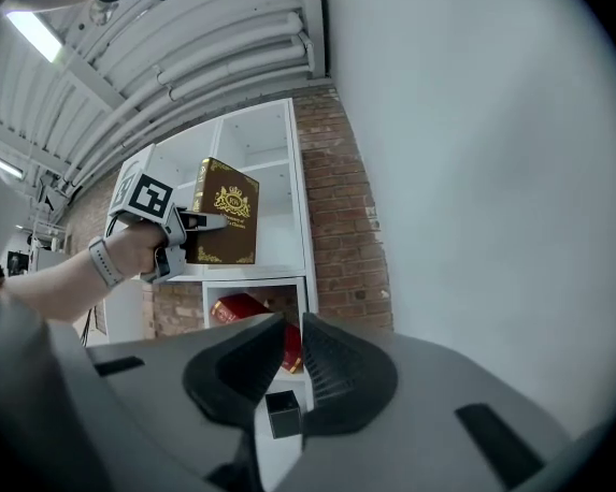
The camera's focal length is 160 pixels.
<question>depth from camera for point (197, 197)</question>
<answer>27.0 cm</answer>
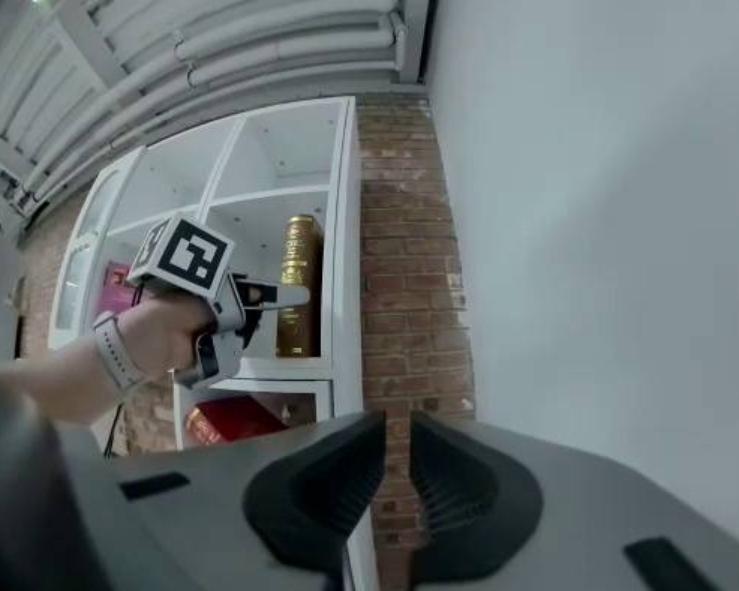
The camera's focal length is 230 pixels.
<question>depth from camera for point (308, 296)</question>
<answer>30.6 cm</answer>
